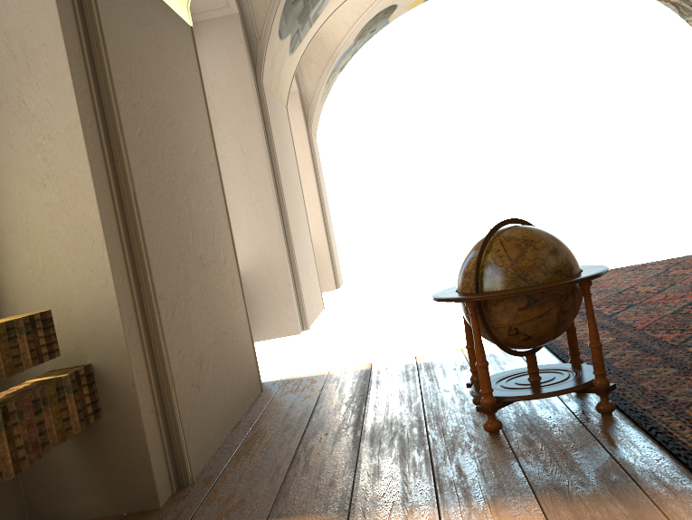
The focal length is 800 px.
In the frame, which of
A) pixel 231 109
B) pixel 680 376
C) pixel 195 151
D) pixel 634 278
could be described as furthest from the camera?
pixel 231 109

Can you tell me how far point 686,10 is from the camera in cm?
2145

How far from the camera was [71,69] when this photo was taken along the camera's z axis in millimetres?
5150

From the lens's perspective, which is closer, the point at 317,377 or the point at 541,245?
the point at 541,245

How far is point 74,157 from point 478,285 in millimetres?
2829

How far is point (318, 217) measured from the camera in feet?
68.5

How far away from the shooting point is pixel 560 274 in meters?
5.51

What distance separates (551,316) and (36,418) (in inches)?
132

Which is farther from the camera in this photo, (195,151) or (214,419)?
(195,151)

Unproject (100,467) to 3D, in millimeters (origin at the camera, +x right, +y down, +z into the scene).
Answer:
(-1625, 1376, 5270)

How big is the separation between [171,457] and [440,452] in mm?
1909

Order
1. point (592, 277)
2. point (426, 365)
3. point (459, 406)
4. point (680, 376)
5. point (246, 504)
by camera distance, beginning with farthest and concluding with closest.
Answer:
point (426, 365)
point (459, 406)
point (680, 376)
point (592, 277)
point (246, 504)

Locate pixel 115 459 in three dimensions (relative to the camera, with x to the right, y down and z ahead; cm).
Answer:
(-153, 132, 526)

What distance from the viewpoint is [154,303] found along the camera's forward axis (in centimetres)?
564

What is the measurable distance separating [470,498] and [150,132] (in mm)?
3756

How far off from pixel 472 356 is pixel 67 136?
11.1ft

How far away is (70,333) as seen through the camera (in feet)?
17.2

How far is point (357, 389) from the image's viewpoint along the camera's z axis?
7913 millimetres

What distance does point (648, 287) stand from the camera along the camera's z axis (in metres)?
11.0

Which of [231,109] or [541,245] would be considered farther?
[231,109]

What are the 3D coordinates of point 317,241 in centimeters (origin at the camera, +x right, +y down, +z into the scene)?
(-76, -48, 2092)

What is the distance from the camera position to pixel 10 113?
5179mm

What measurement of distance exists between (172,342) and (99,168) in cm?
138
